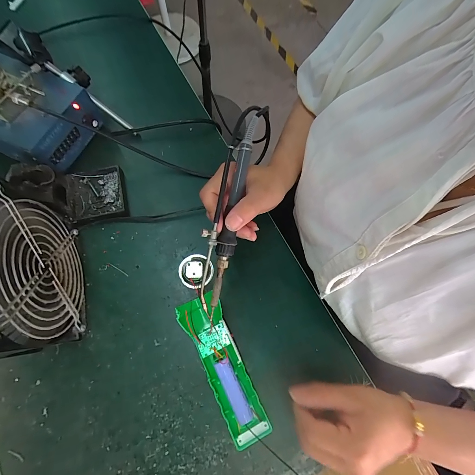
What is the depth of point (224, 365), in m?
0.275
